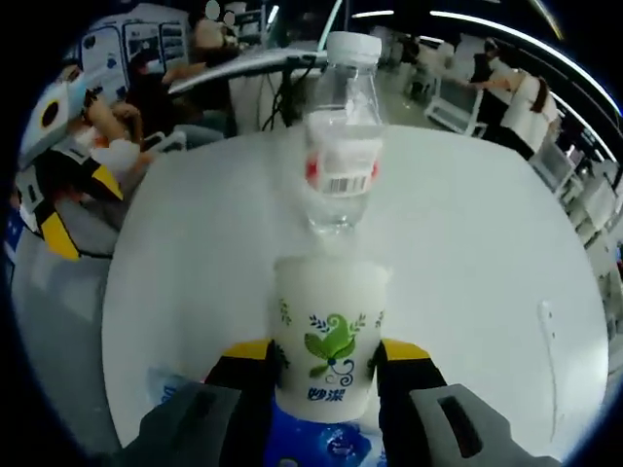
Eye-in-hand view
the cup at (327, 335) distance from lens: 79 millimeters.
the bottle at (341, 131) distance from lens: 110 millimeters.
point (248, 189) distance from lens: 244 millimeters.
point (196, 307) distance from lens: 158 millimeters.
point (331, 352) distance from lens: 76 millimeters.
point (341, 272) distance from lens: 86 millimeters.
